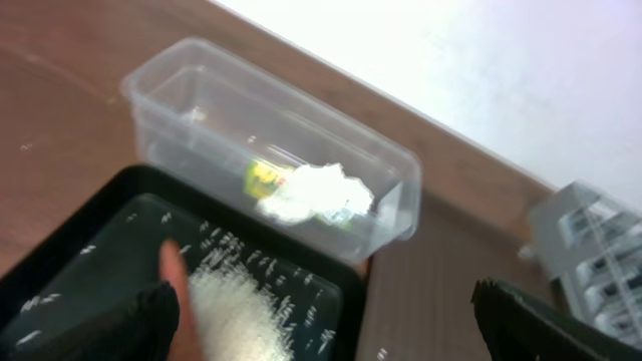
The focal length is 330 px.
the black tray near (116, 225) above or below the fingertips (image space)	above
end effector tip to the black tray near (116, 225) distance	29.3 centimetres
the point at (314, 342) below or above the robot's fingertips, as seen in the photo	below
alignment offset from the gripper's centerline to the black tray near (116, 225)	19.9 centimetres left, 10.3 centimetres down
